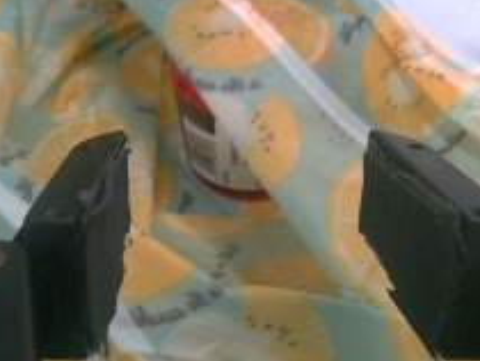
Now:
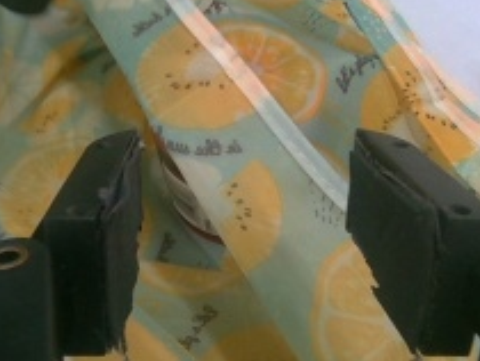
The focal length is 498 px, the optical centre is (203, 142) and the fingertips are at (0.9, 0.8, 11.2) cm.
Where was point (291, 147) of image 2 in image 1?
[305, 84]
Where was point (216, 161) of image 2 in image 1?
[239, 95]
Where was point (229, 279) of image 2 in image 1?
[248, 222]
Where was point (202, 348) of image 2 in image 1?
[227, 280]
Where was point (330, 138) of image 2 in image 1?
[337, 80]
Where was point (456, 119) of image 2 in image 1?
[442, 71]
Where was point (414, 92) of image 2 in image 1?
[403, 49]
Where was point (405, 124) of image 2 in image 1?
[399, 75]
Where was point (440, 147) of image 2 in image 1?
[430, 96]
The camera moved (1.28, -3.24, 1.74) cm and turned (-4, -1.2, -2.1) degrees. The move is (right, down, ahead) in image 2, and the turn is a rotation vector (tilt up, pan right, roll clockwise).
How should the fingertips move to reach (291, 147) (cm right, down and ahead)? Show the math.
Same point in image 1: (305, 84)
Lens distortion: small
Corrected for the turn = (305, 84) rotated by (4, 1.2, 2.1) degrees = (320, 52)
Shift in y = 52 - 147 = -95 px
Pixels from centre = 52 - 142 = -90 px
Depth = (focal length * move down - pixels from centre * move ahead) / shift = (498 * (-3.24) - (-90) * 1.74) / (-95) = (-1613.52 - (-156.6)) / (-95) = -1456.92 / (-95) = 15.3 cm
Right of the camera = (x - centre x) * depth / focal length = (291 - 203) * 15.3 / 498 = 2.7 cm
Down from the camera = (y - centre y) * depth / focal length = (147 - 142) * 15.3 / 498 = 0.2 cm
From the fingertips = (right, down, depth) - fingertips = (2.7, 0.2, 15.3) - (0.9, 0.8, 11.2) = (1.8, -0.6, 4.1) cm
Would closing now pinch that exact spot? no
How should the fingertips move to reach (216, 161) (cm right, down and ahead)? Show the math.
Same point in image 1: (239, 95)
Lens distortion: small
Corrected for the turn = (239, 95) rotated by (4, 1.2, 2.1) degrees = (252, 61)
Shift in y = 61 - 161 = -100 px
Pixels from centre = 61 - 142 = -81 px
Depth = (focal length * move down - pixels from centre * move ahead) / shift = (498 * (-3.24) - (-81) * 1.74) / (-100) = (-1613.52 - (-140.94)) / (-100) = -1472.58 / (-100) = 14.7 cm
Right of the camera = (x - centre x) * depth / focal length = (216 - 203) * 14.7 / 498 = 0.4 cm
Down from the camera = (y - centre y) * depth / focal length = (161 - 142) * 14.7 / 498 = 0.6 cm
From the fingertips = (right, down, depth) - fingertips = (0.4, 0.6, 14.7) - (0.9, 0.8, 11.2) = (-0.5, -0.2, 3.5) cm
Would closing now pinch that exact spot? no
